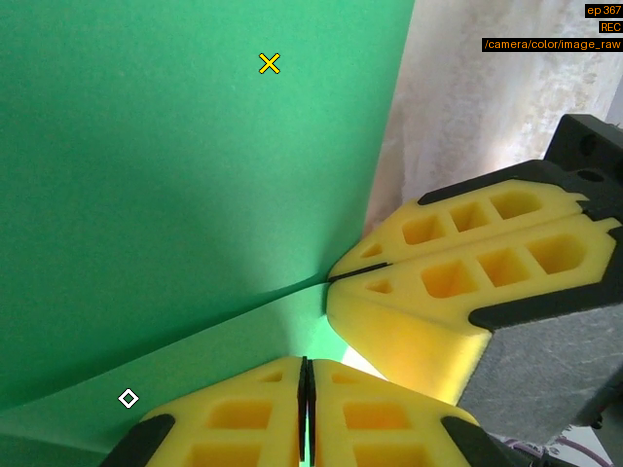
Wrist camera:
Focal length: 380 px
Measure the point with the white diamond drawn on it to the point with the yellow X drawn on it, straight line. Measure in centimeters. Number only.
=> 6.2
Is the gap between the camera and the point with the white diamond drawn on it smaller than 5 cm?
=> No
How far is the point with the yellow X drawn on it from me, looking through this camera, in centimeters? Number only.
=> 6.9
